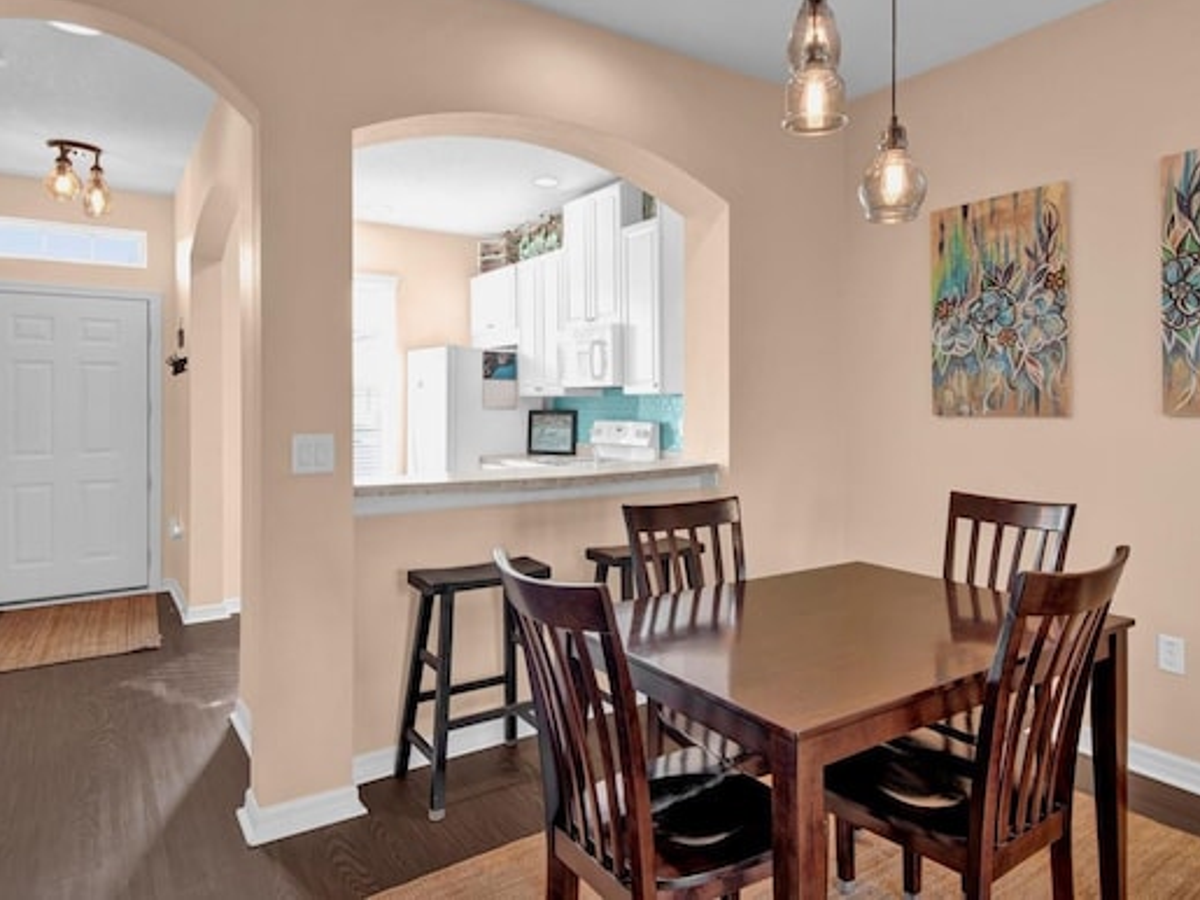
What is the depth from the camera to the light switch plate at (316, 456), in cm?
249.0
